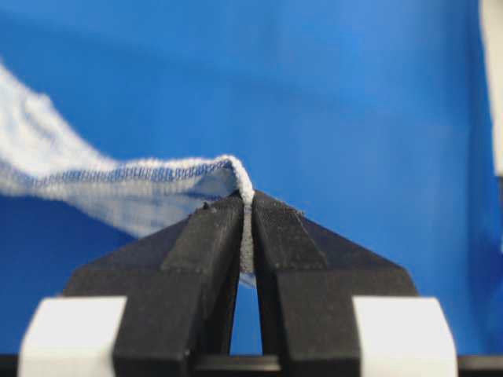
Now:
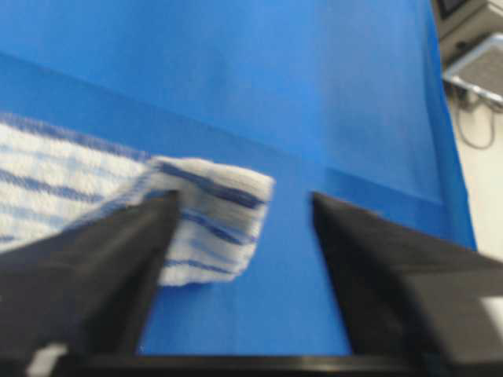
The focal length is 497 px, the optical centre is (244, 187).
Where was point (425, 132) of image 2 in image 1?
[455, 75]
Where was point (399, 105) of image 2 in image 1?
[430, 52]
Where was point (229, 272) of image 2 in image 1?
moved
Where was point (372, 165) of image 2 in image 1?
[398, 113]
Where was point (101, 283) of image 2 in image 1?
on the gripper
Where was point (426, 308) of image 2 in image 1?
on the gripper
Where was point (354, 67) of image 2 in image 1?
[385, 21]
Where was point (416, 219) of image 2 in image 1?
[438, 158]
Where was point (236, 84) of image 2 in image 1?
[275, 55]
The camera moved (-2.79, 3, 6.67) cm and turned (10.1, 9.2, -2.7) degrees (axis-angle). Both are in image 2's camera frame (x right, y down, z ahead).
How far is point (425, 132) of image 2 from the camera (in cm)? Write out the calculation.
Same point in image 1: (455, 75)
Lens distortion: small
Without the rotation = (455, 75) rotated by (-10.1, -9.2, 2.7) degrees = (365, 175)
Shift in x = 365 − 425 = -60 px
Pixels from centre = 365 − 244 = 121 px
Depth = (focal length × move right − pixels from centre × move ahead) ÷ shift = (497 × (-2.79) − 121 × 6.67) ÷ (-60) = (-1386.63 − 807.07) ÷ (-60) = -2193.7 ÷ (-60) = 36.6 cm
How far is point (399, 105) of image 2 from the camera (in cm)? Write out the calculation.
Same point in image 1: (430, 52)
Lens distortion: small
Without the rotation = (430, 52) rotated by (-10.1, -9.2, 2.7) degrees = (343, 153)
Shift in x = 343 − 399 = -56 px
Pixels from centre = 343 − 244 = 99 px
Depth = (focal length × move right − pixels from centre × move ahead) ÷ shift = (497 × (-2.79) − 99 × 6.67) ÷ (-56) = (-1386.63 − 660.33) ÷ (-56) = -2046.96 ÷ (-56) = 36.6 cm
